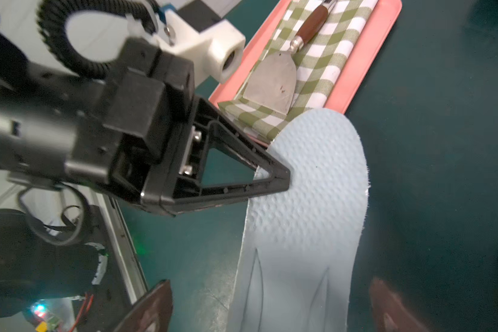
How far must I push the gripper forward so the fingertips line up with the pale blue dimpled insole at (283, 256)?
a) 0.009 meters
b) 0.018 meters
c) 0.035 meters
Answer: c)
Going by the picture from the wrist, should the gripper shift up or shift down to point at the brown-handled spatula?
a) up
b) down
Answer: a)
How far is the brown-handled spatula beyond where the jaws currently end, along the gripper axis?
a) 0.148 meters
b) 0.281 meters
Answer: b)
L/R offset to the brown-handled spatula from the tips? (Unit: meters)
Answer: 0.007 meters to the right
